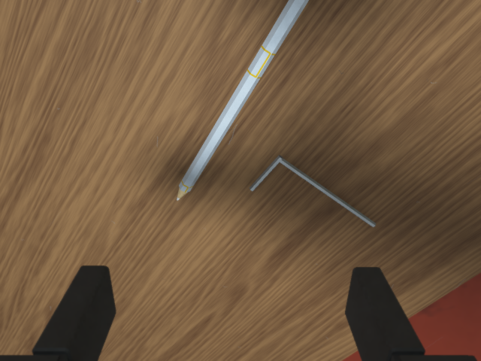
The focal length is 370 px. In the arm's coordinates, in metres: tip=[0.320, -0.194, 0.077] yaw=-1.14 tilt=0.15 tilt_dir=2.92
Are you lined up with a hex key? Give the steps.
Hex key: at (313, 183)
Spot straight below the gripper: (249, 148)
Offset right in the image ≈ 0.035 m
Offset up in the image ≈ -0.017 m
Image right, in the arm's axes = (cos(yaw), sin(yaw)) = (cos(-1.14), sin(-1.14)) = (0.418, -0.909)
Image up, in the arm's axes = (-sin(yaw), cos(yaw)) = (0.909, 0.418)
Move = offset right · image right + offset up · image up = 0.035 · (0.418, -0.909) + (-0.017) · (0.909, 0.418) = (-0.001, -0.039) m
Target = tip + move = (0.320, -0.194) + (-0.001, -0.039) = (0.319, -0.233) m
Distance to move = √((-0.001)² + (-0.039)²) = 0.039 m
Lined up (within 0.02 m)? 0.039 ≥ 0.02, so no
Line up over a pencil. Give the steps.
Pencil: at (243, 92)
Spot straight below the gripper: (249, 148)
Offset right in the image ≈ -0.004 m
Offset up in the image ≈ 0.033 m
Image right, in the arm's axes = (cos(yaw), sin(yaw)) = (cos(-1.14), sin(-1.14)) = (0.418, -0.909)
Image up, in the arm's axes = (-sin(yaw), cos(yaw)) = (0.909, 0.418)
Move = offset right · image right + offset up · image up = -0.004 · (0.418, -0.909) + 0.033 · (0.909, 0.418) = (0.028, 0.017) m
Target = tip + move = (0.320, -0.194) + (0.028, 0.017) = (0.348, -0.177) m
Distance to move = √(0.028² + 0.017²) = 0.033 m
Lined up to begin with (within 0.02 m)? 0.033 ≥ 0.02, so no
